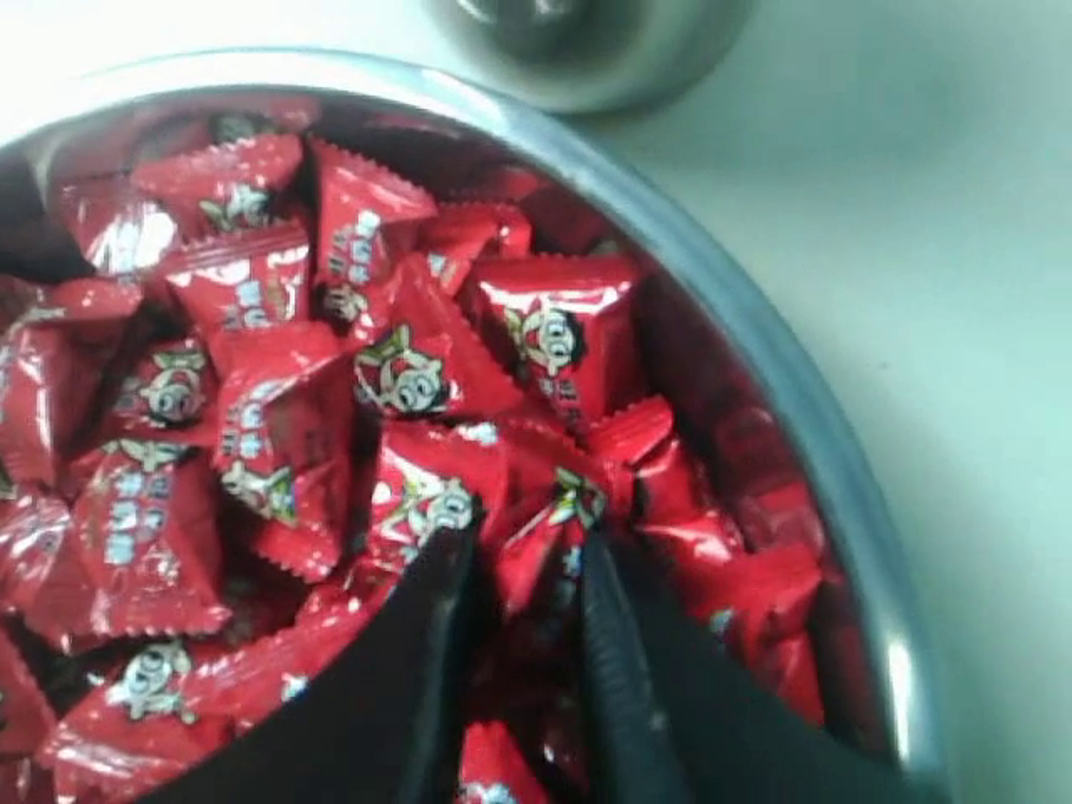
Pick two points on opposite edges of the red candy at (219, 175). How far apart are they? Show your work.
True size: about 1.6 cm
Opposite edges: (212, 146), (232, 229)
Size in the image = sqrt((232 - 212)^2 + (229 - 146)^2) = 85 px
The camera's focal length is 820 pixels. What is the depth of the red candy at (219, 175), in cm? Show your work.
Distance = focal length * true size / size in the image = 820 * 1.6 / 85 = 15.4 cm
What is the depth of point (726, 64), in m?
0.173
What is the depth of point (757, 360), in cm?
12.1
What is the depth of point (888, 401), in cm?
15.2
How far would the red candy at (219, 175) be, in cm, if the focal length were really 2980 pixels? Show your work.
Distance = focal length * true size / size in the image = 2980 * 1.6 / 85 = 56.1 cm
